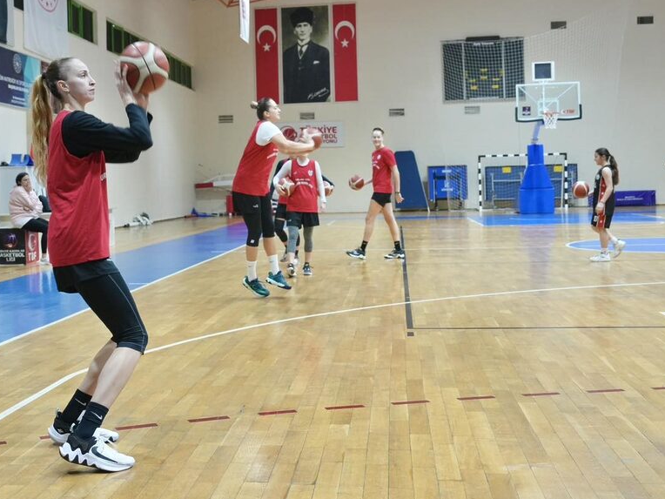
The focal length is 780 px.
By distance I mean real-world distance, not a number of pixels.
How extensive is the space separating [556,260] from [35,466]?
28.8ft

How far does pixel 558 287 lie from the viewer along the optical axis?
8.39m

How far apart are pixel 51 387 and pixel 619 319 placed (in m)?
4.45

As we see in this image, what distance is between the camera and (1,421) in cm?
394

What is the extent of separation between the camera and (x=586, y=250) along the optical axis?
39.9ft

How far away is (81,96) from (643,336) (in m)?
4.35

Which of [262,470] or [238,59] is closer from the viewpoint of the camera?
[262,470]

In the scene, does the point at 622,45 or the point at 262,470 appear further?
the point at 622,45

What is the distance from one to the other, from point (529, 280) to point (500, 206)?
18.6 meters

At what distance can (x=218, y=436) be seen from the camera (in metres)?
3.66

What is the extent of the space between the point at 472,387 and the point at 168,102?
865 inches

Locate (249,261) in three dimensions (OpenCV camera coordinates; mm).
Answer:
(-859, 125, 8063)

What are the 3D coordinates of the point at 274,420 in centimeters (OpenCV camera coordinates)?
(-29, 85, 390)

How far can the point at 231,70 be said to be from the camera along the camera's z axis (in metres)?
27.8

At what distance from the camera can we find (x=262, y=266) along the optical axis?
1081 cm

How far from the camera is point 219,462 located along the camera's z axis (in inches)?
130

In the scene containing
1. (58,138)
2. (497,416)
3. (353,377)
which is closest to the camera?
(58,138)

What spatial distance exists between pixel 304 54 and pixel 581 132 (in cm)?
989

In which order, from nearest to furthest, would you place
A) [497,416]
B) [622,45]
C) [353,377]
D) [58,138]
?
[58,138]
[497,416]
[353,377]
[622,45]

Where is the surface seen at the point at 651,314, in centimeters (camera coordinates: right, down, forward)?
(269, 55, 666)

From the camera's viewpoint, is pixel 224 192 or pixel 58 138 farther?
pixel 224 192

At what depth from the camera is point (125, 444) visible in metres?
3.56

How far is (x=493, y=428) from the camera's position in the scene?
3711mm
